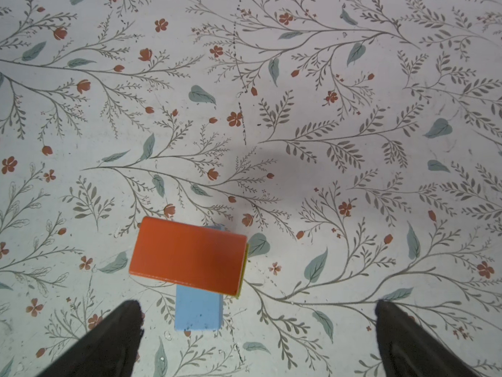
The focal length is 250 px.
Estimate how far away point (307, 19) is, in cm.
28.9
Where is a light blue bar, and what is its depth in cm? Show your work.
Position in the image: (198, 311)
Endpoints: (175, 307), (223, 310)
Span in the image = √((223 - 175)² + (310 - 307)²) = 48 px
True span ≈ 3.0 cm
Distance from the camera = focal length × true span / span in the image = 250 × 3.0 / 48 = 15.6 cm
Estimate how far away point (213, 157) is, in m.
0.253
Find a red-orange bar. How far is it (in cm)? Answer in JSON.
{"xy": [187, 255], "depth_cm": 13.4}
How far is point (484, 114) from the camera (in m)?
0.263
